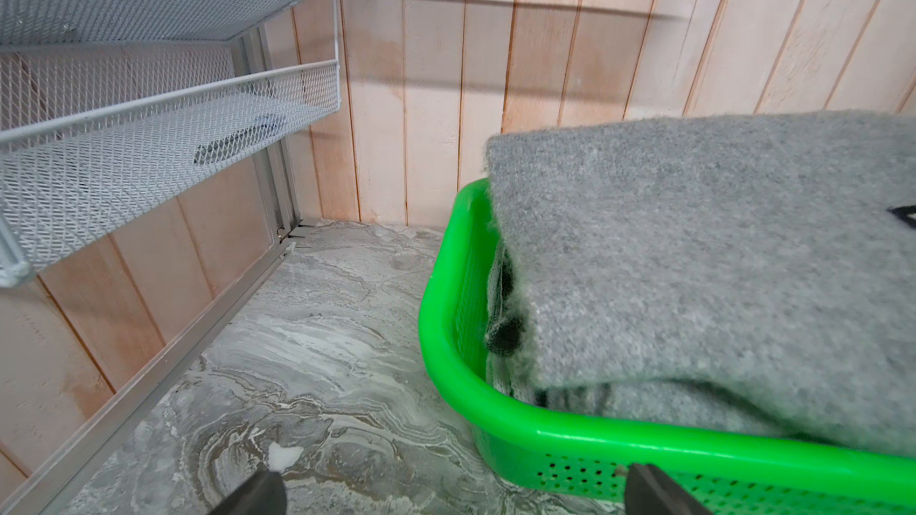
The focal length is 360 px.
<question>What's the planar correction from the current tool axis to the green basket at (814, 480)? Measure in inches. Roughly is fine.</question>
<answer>Right by 5 in / down by 1 in.</answer>
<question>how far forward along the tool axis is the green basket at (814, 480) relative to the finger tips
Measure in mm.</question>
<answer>Around 16 mm.</answer>
